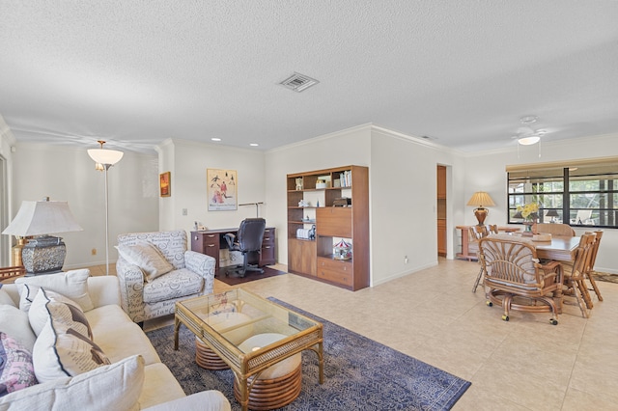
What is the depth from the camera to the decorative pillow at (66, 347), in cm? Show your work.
Edge pixels: (32, 361), (109, 361)
Real size across the line of sight ≈ 27.4 cm
Size in pixels = 109 − 32 = 77 px
Focal length ≈ 290 px
Depth = focal length × real size ÷ size in pixels = 290 × 27.4 ÷ 77 = 103.2 cm
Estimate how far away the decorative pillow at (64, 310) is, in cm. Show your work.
Edge pixels: (27, 315), (85, 315)
Real size across the line of sight ≈ 29.5 cm
Size in pixels = 85 − 27 = 58 px
Depth = focal length × real size ÷ size in pixels = 290 × 29.5 ÷ 58 = 147.5 cm
